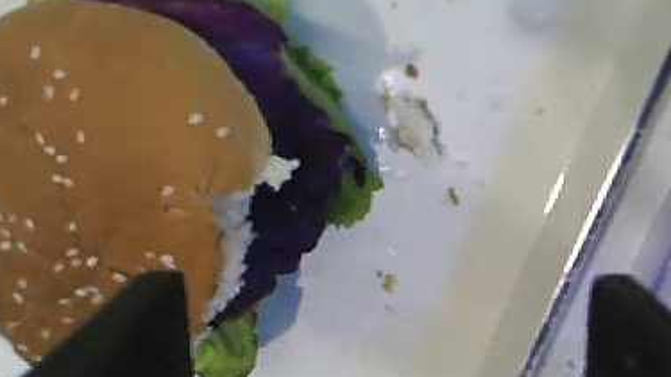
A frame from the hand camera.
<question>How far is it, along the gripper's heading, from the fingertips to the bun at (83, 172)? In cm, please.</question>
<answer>6.5</answer>
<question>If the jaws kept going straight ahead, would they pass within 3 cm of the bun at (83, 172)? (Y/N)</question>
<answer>N</answer>
